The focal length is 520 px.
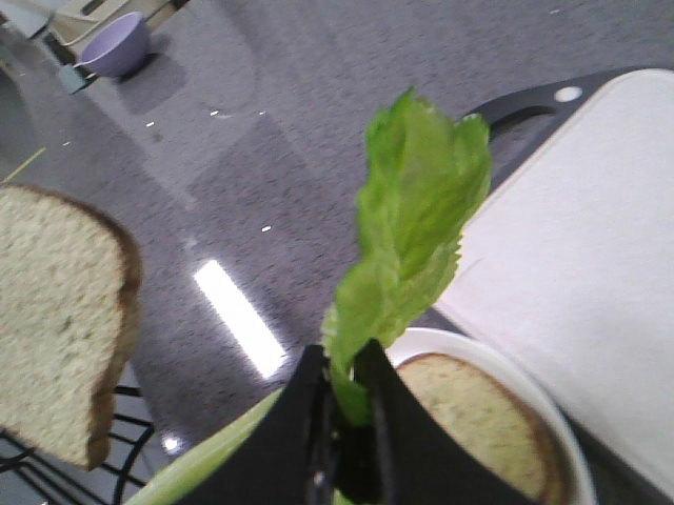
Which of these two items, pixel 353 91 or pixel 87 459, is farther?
pixel 353 91

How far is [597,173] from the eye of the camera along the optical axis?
340mm

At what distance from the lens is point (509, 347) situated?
29.5 cm

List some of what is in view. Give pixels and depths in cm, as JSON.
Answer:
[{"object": "lettuce", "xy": [416, 201], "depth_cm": 11.9}, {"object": "purple bowl", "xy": [119, 44], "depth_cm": 82.9}]

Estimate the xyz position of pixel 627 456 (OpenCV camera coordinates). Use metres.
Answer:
(0.134, 0.098, 0.238)

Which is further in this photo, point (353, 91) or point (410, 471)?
point (353, 91)

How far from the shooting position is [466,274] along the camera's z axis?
0.338m

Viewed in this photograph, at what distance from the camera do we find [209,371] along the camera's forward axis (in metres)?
0.394

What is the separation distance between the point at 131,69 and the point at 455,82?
61.9cm

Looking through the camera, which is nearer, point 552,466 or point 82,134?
point 552,466

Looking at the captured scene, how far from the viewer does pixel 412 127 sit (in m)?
0.121

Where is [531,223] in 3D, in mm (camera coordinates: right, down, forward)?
(129, -11, 339)

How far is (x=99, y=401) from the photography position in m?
0.266

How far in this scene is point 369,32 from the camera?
60.2 centimetres

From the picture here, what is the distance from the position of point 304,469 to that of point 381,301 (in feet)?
0.142

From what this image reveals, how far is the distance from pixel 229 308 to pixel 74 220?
182 mm

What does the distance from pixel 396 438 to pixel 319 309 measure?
0.306 metres

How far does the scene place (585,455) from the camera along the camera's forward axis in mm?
252
